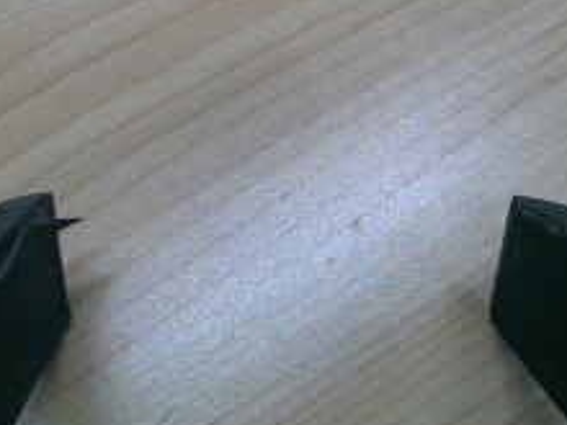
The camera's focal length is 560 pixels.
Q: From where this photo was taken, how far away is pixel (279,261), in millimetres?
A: The camera is 108 mm from pixel (279,261).
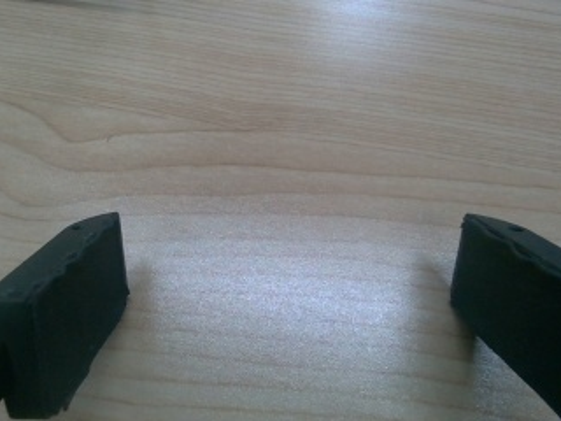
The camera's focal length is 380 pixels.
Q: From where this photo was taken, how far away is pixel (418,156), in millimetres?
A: The camera is 125 mm from pixel (418,156).
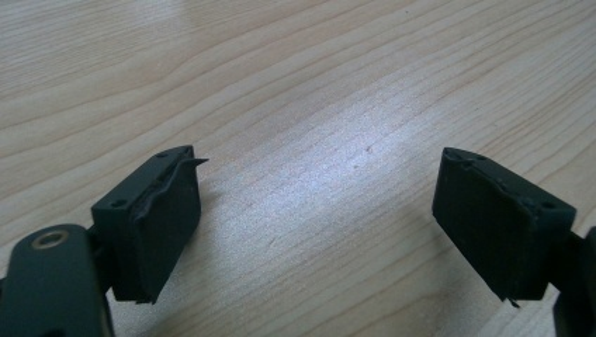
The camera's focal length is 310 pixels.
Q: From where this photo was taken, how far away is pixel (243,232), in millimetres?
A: The camera is 101 mm from pixel (243,232).
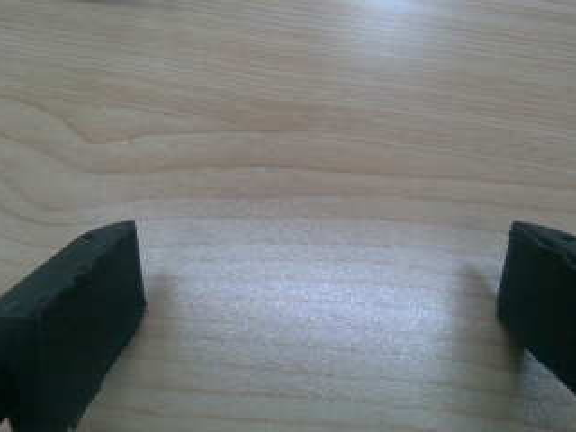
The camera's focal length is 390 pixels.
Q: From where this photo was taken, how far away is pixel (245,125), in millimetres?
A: The camera is 126 mm from pixel (245,125).
